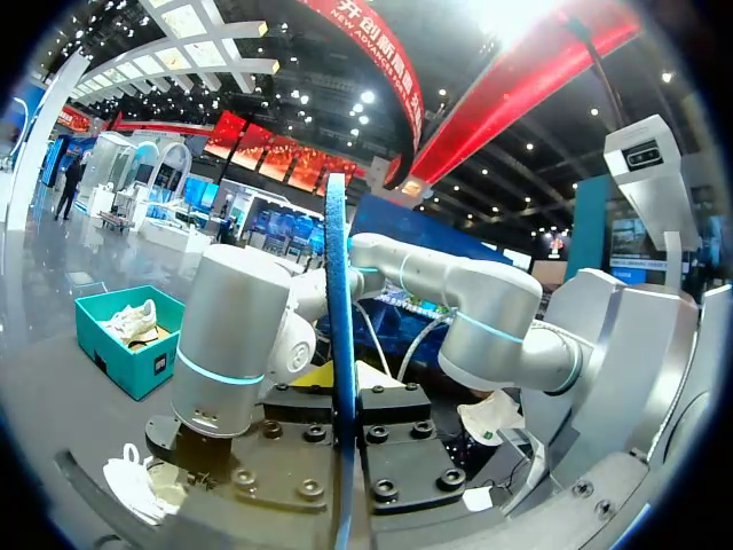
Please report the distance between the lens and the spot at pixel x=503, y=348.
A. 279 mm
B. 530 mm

A

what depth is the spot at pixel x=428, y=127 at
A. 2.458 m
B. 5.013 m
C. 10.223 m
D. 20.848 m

B

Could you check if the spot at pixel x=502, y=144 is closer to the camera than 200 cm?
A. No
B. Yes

A

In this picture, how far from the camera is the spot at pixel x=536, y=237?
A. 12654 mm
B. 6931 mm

B

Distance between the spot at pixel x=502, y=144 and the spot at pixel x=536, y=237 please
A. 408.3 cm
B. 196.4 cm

A

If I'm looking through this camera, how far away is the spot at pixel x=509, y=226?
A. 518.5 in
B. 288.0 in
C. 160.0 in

B

